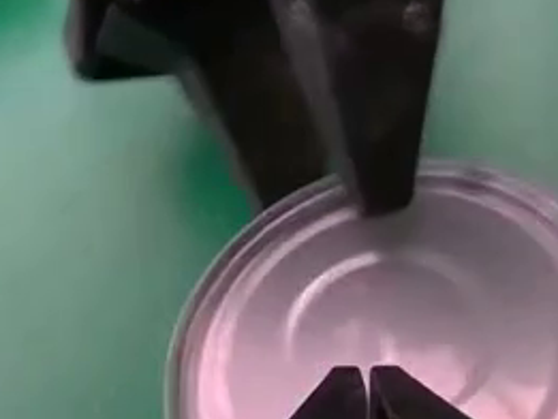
> Please tell me the depth of the surface at column 105, row 358 as seen from the camera.
[A] 2 cm
[B] 4 cm
[C] 9 cm
[D] 19 cm
D
> Please tell me the depth of the surface at column 150, row 135 as seen from the camera.
[A] 13 cm
[B] 24 cm
[C] 4 cm
[D] 7 cm
B
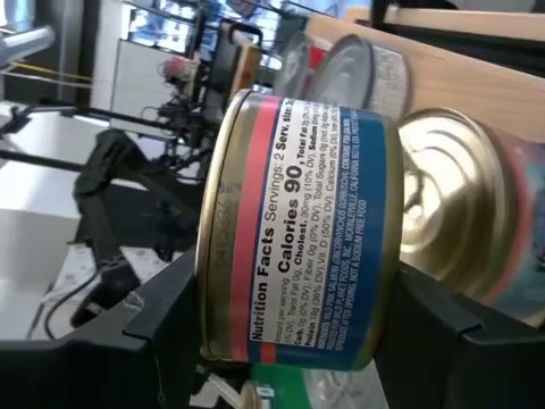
> Please tell me the depth of the surface at column 395, row 186 as seen from the camera.
[A] 51 cm
[B] 28 cm
[C] 16 cm
[D] 9 cm
D
> Please tell me the depth of the surface at column 118, row 325 as seen from the camera. In centimetres, please. A rough figure will do.
6 cm.
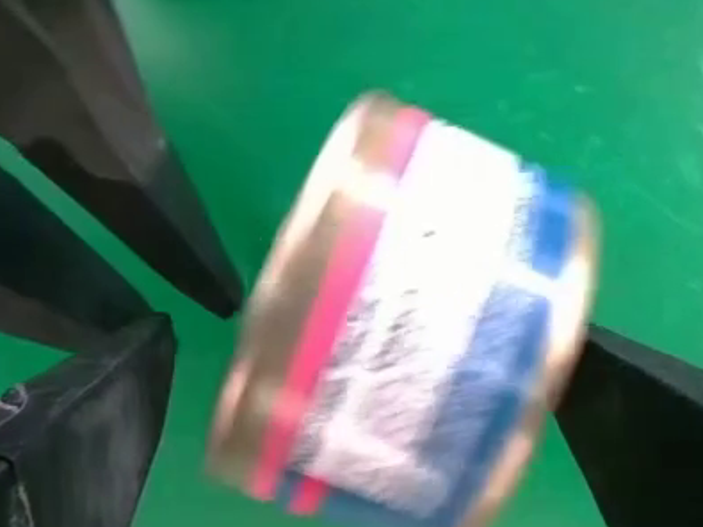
> Please tell me the depth of the surface at column 75, row 429 as seen from the camera.
[A] 4 cm
[B] 7 cm
B
> Please tell me the depth of the surface at column 127, row 107 as seen from the camera.
[A] 2 cm
[B] 5 cm
[C] 10 cm
[D] 21 cm
C
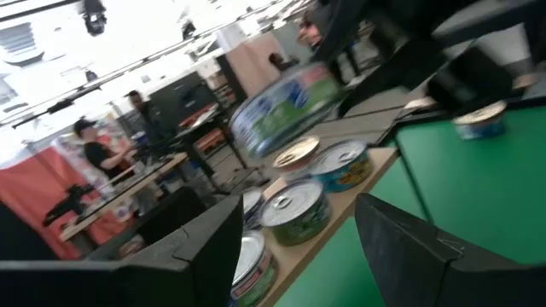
> Please tell me the depth of the surface at column 235, row 153 as seen from the camera.
[A] 195 cm
[B] 370 cm
B
> Please tell me the depth of the surface at column 300, row 176 as seen from the camera.
[A] 169 cm
[B] 42 cm
[C] 84 cm
B
